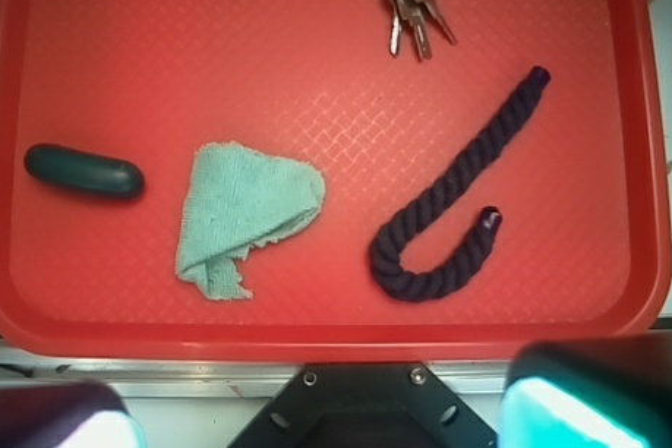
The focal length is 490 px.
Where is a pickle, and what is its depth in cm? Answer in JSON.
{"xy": [84, 172], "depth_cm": 27.4}
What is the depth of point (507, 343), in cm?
26.9
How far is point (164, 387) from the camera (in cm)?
27.7
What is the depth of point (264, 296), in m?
0.281
